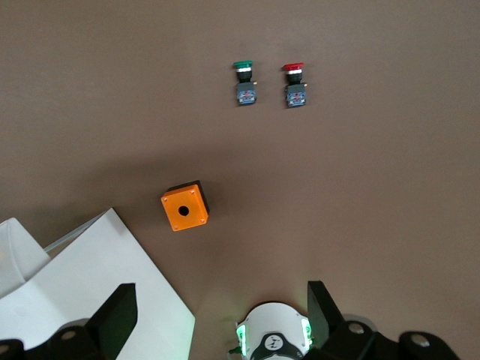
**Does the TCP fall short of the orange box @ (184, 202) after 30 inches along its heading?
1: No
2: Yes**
1

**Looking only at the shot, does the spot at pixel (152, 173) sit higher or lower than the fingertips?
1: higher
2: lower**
1

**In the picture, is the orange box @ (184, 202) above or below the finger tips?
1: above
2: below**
1

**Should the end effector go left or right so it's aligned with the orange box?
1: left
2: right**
1

